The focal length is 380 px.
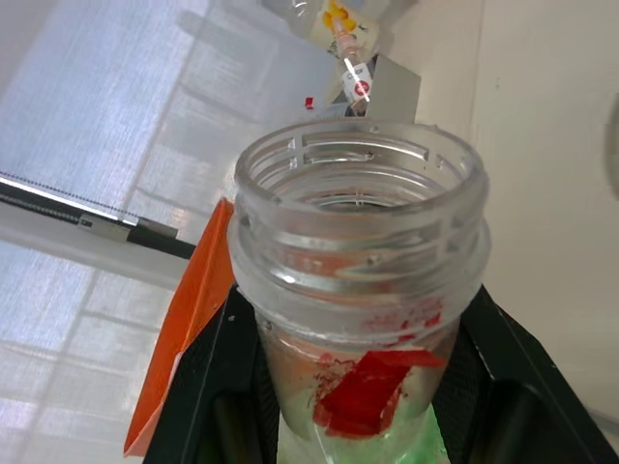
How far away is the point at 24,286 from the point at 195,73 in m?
0.500

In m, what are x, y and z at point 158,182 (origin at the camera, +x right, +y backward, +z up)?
(-0.286, -0.723, 0.095)

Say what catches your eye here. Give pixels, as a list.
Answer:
- small clear bottle (360, 262)

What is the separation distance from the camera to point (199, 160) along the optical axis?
75.7cm

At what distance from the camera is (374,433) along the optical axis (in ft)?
0.212

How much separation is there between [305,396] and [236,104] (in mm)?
811

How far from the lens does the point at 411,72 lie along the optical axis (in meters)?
0.393

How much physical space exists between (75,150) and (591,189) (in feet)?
2.426

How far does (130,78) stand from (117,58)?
41mm

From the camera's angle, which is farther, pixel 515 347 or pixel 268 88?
pixel 268 88

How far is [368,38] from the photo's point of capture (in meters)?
0.483

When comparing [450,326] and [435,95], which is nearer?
[450,326]

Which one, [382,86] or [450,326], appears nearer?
[450,326]

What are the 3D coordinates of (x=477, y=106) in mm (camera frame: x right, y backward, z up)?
(132, -296, 98)

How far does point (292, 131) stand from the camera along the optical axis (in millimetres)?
75

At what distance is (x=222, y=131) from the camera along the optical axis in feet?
2.573

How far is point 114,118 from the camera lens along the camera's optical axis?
0.693 meters

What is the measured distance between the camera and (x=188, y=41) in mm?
766
